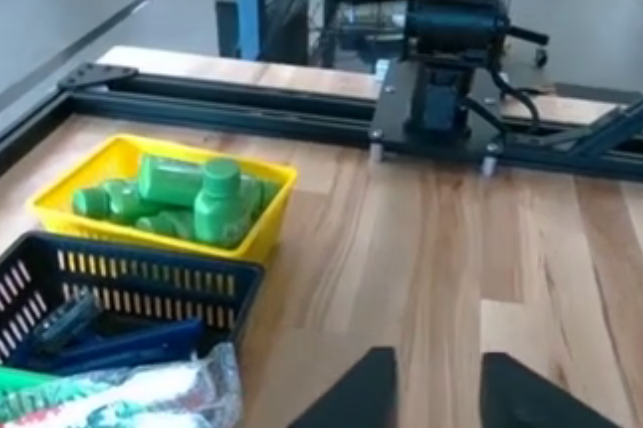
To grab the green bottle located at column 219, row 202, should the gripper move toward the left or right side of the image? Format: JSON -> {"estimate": "left"}
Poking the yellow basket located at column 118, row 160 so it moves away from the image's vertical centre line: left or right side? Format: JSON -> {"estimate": "right"}
